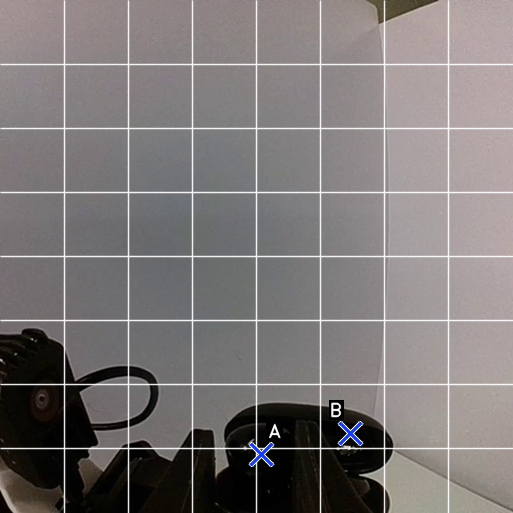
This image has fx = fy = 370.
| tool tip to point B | 0.031 m |
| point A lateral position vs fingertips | 0.003 m right |
